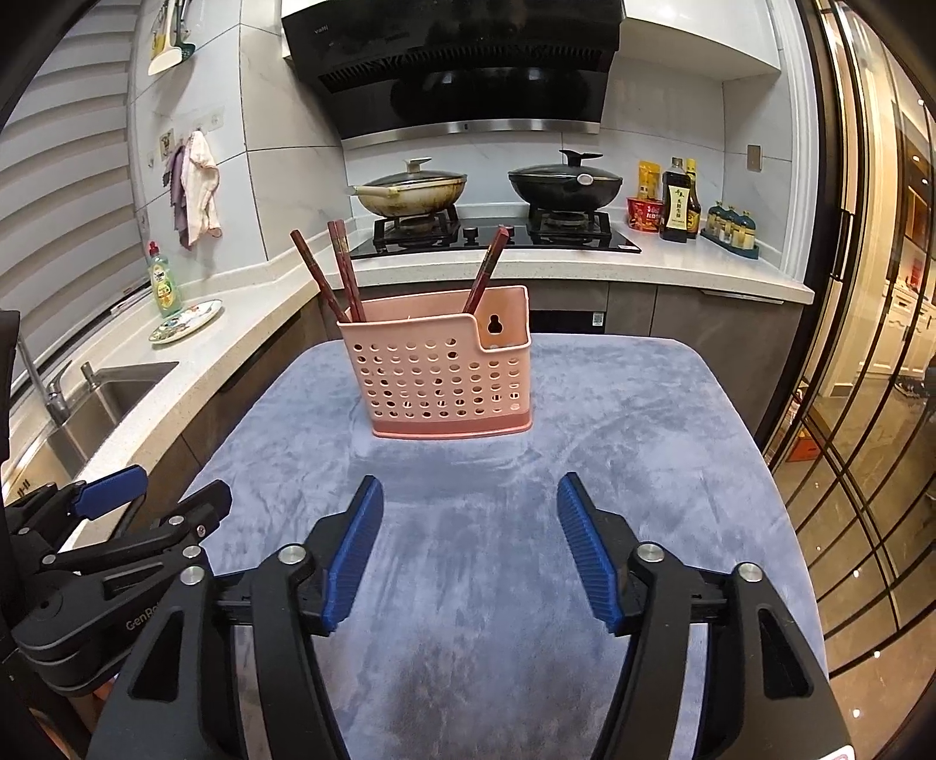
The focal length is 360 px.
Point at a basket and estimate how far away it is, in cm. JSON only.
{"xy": [437, 370], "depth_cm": 35.5}
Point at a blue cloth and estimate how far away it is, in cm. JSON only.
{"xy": [469, 648], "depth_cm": 21.5}
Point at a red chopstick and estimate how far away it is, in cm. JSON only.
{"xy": [310, 257], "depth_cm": 29.9}
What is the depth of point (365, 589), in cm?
26.0
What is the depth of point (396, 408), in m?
0.388
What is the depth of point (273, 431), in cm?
43.5
